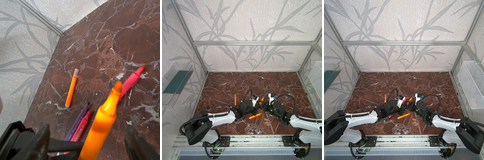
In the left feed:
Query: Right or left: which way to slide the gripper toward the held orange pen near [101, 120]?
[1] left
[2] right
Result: [2]
